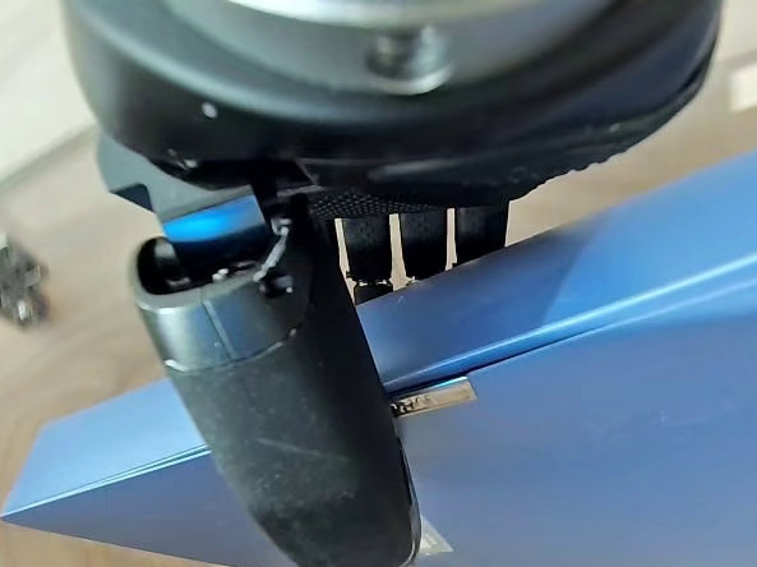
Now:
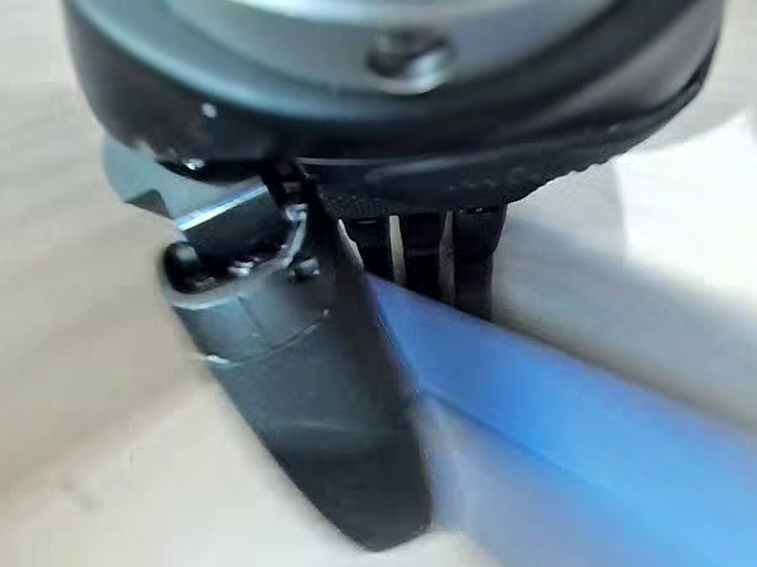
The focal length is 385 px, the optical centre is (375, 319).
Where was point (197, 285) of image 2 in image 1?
on the gripper
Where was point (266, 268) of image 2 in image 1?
moved
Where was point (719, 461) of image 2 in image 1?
out of view
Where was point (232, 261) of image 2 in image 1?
on the gripper
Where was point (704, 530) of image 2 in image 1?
out of view
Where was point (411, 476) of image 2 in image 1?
on the gripper
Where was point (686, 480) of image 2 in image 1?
out of view
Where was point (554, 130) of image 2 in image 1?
on the gripper
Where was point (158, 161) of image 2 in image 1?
on the gripper
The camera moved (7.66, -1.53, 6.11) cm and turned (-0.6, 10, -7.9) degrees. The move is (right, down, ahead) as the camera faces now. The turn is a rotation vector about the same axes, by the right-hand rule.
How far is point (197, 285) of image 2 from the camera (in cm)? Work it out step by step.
Same point in image 1: it moves with the camera, so can't triangulate
Depth by eye ≈ 5.6 cm
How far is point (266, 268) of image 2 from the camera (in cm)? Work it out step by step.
Same point in image 1: it moved, so can't triangulate
Depth by eye ≈ 5.3 cm
